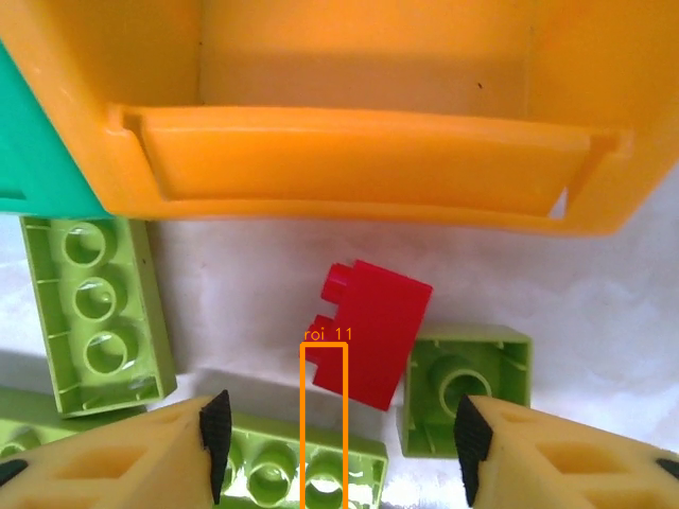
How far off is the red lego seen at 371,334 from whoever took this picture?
Looks like 10 cm.
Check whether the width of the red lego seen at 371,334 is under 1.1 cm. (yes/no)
no
